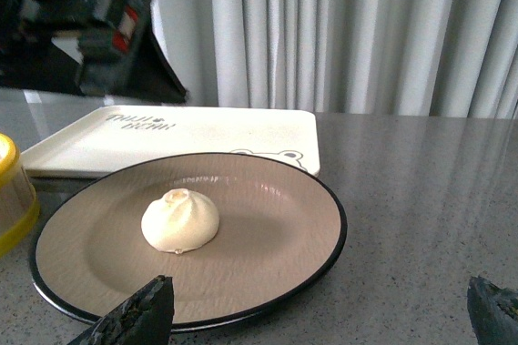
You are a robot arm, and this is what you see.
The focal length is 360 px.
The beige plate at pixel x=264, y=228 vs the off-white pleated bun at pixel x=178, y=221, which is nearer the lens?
off-white pleated bun

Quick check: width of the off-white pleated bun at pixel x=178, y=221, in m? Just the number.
0.058

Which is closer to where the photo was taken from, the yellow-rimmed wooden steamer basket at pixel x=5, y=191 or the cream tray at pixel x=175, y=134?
yellow-rimmed wooden steamer basket

